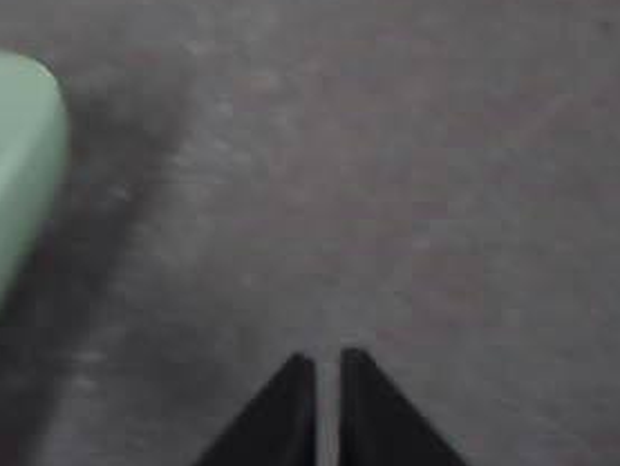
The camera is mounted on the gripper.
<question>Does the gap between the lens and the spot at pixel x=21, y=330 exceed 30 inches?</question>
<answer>no</answer>
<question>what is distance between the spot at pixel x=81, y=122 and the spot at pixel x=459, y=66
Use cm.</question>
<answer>They're about 16.4 centimetres apart.</answer>
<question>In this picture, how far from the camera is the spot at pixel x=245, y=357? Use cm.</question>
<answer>Roughly 31.0 centimetres from the viewpoint.</answer>
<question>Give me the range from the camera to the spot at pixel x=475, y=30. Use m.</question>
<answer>Roughly 0.451 metres from the viewpoint.</answer>
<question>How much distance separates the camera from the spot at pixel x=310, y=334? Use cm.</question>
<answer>It's roughly 31.4 centimetres from the lens.</answer>
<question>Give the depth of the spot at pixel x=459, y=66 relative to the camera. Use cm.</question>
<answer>It's 42.9 centimetres away.</answer>
